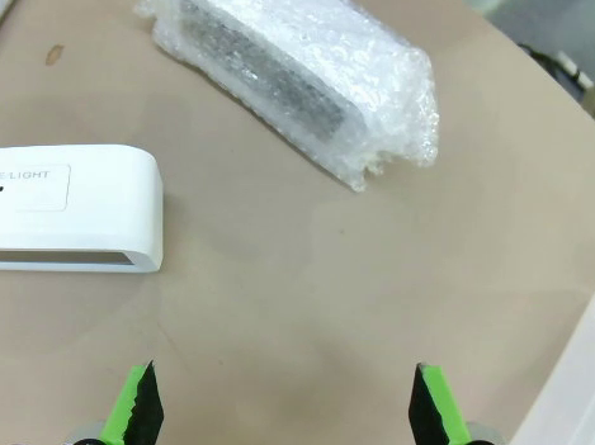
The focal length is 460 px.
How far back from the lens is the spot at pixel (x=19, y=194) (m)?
0.174m.
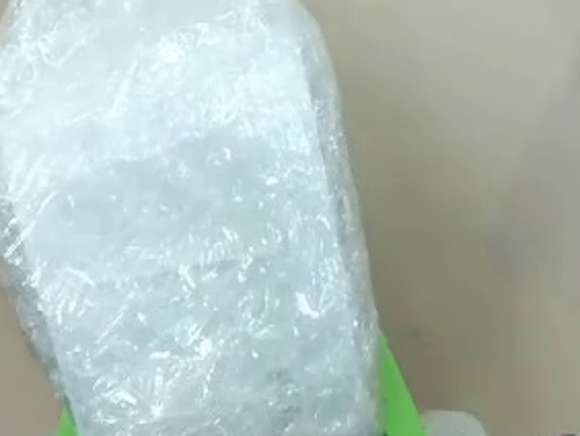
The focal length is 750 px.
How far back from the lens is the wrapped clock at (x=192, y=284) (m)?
0.104m.
